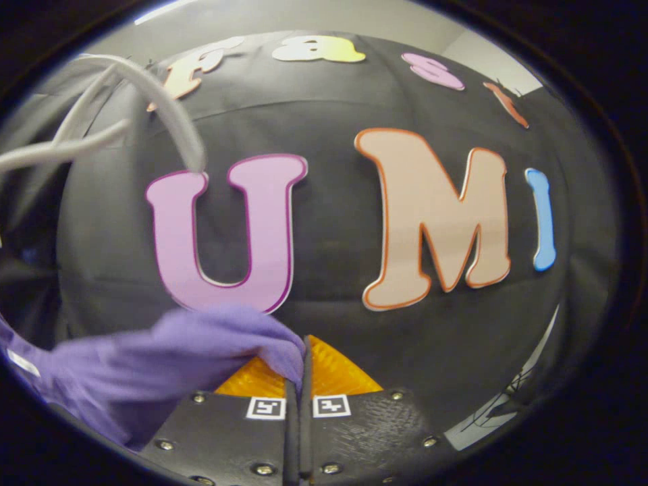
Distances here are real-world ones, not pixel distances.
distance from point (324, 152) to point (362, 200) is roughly 0.100 m
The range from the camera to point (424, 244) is 0.303 m.
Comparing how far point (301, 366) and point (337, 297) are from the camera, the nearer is point (301, 366).
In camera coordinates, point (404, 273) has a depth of 0.301 m.
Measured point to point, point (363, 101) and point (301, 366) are 0.439 m apart.
